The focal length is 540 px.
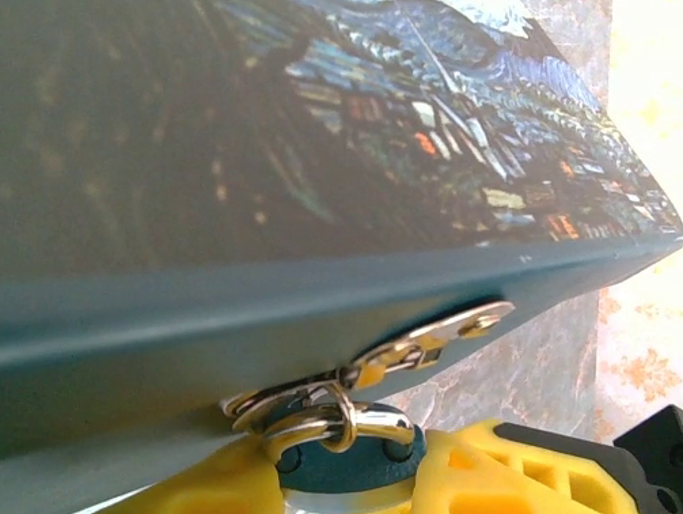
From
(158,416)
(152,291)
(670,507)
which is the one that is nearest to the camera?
(152,291)

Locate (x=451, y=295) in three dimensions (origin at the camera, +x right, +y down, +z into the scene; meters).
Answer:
(0.015, 0.005, 0.071)

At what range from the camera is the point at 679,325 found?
0.559 metres

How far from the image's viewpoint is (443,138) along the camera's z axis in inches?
3.26

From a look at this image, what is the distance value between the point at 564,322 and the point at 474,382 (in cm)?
16.1

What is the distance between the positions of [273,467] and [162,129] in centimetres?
5.2

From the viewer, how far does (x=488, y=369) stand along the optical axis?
354mm

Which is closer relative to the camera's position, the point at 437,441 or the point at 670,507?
the point at 437,441

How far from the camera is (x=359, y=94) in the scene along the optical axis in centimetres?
7.5

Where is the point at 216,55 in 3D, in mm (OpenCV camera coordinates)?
(-15, -23, 62)

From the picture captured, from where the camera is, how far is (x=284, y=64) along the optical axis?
6.9 cm

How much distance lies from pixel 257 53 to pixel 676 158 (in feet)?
2.008

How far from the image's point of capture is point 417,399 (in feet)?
0.956

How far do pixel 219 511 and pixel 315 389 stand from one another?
0.021 metres

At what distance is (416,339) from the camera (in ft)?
0.259

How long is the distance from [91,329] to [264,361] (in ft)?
0.075

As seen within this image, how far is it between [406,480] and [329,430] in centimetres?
1.3

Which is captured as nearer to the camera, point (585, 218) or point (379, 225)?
point (379, 225)

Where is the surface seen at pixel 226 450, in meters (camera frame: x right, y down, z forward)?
(-0.018, 0.031, 0.084)

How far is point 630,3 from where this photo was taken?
579mm

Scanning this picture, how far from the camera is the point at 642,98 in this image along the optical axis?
575 millimetres

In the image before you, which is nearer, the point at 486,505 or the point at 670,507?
the point at 486,505

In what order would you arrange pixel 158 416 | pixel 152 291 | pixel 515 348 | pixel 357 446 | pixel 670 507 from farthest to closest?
1. pixel 515 348
2. pixel 670 507
3. pixel 357 446
4. pixel 158 416
5. pixel 152 291
